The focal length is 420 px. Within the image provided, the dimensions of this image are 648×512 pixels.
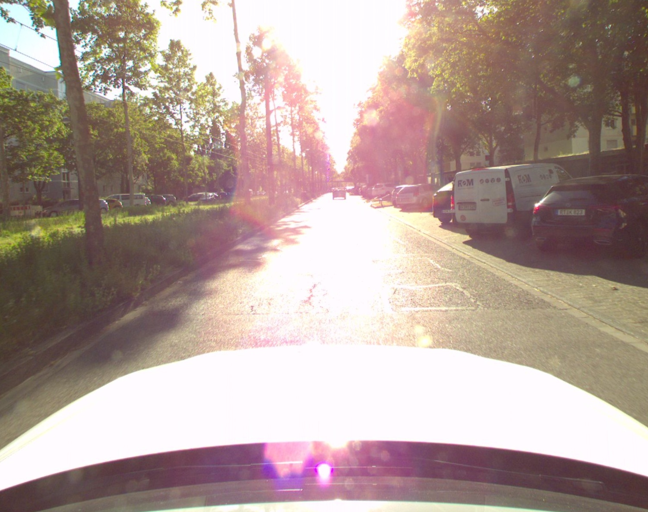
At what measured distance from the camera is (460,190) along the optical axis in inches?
438

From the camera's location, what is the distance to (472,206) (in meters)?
10.8

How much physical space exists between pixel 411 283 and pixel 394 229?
8421mm

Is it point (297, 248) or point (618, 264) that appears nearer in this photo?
point (618, 264)

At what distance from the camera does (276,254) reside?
32.1ft

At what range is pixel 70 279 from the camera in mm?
5617

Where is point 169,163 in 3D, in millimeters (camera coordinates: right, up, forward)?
(-22721, 13352, 60052)

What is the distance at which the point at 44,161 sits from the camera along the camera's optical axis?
3186cm

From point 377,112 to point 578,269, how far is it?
40406mm

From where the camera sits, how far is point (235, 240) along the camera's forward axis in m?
11.4

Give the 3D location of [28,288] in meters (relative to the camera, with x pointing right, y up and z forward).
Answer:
(-3.84, -0.39, 5.60)

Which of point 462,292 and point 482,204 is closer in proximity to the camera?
point 462,292

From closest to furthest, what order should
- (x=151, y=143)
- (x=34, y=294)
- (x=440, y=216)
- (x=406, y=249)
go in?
(x=34, y=294) → (x=406, y=249) → (x=440, y=216) → (x=151, y=143)

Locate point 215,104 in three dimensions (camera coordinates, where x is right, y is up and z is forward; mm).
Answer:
(-13279, 18141, 48876)

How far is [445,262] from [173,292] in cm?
501

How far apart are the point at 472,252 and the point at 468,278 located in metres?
2.52

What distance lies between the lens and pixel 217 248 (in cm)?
1016

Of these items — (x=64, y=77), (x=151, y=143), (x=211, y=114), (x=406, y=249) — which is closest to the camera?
(x=64, y=77)

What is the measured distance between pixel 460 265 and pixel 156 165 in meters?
59.6

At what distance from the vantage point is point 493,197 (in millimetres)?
10392

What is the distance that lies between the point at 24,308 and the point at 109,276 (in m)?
0.97

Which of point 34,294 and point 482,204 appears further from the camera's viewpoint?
point 482,204

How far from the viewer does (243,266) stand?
844 centimetres
